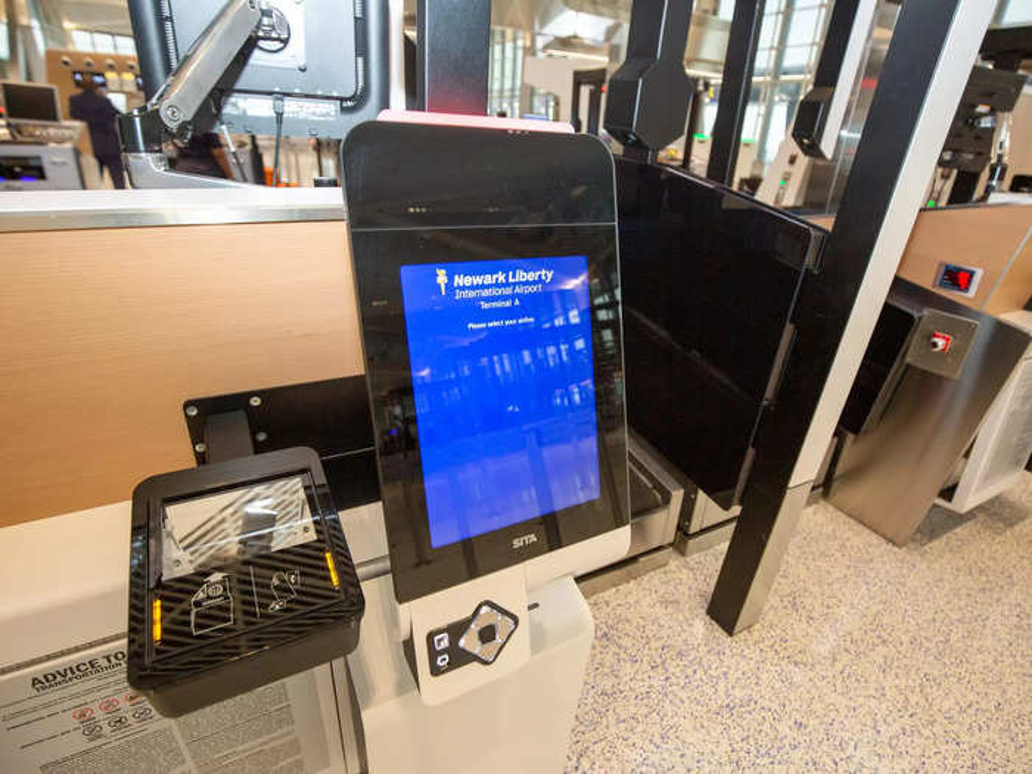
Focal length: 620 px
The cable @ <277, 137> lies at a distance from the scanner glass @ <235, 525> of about 0.731 m.
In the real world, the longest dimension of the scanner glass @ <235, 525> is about 0.134 m.
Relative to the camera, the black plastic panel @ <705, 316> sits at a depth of 1.094 m.
